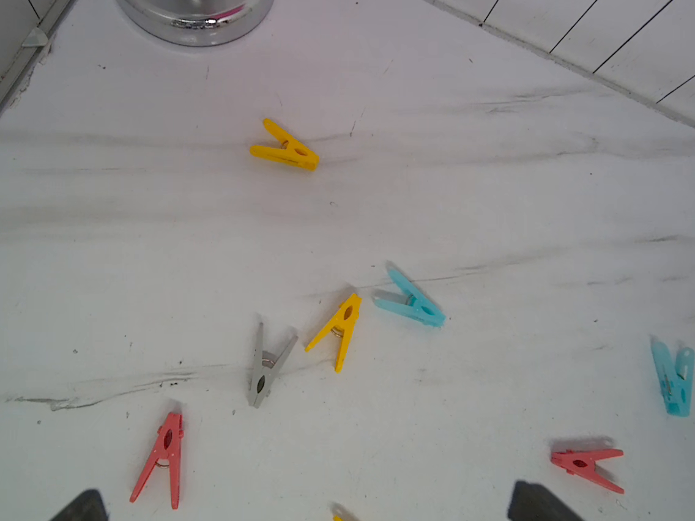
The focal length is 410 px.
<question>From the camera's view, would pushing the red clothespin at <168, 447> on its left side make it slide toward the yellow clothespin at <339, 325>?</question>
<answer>Yes.</answer>
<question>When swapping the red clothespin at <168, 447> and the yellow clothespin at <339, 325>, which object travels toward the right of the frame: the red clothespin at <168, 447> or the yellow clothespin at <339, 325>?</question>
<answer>The red clothespin.</answer>
